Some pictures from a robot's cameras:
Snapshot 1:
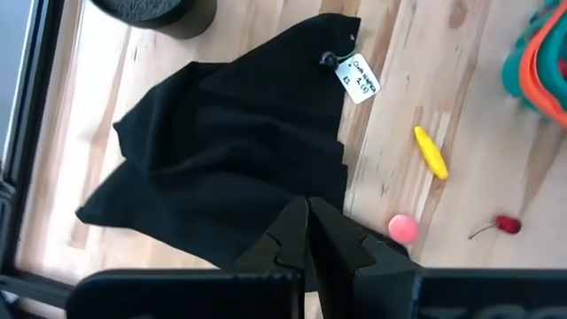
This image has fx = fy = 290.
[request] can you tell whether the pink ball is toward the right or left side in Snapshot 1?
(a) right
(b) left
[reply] a
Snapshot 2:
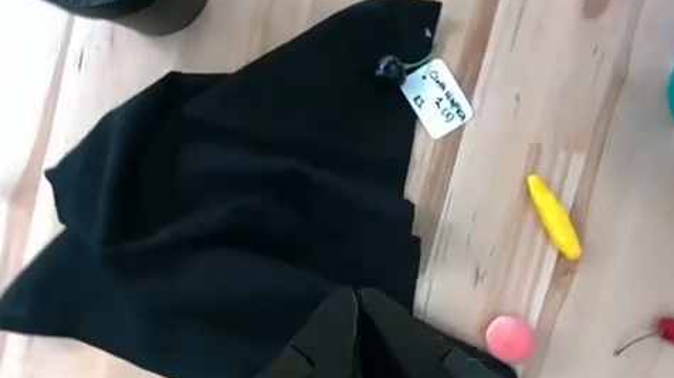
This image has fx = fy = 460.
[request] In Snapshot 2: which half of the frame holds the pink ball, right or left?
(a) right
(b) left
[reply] a
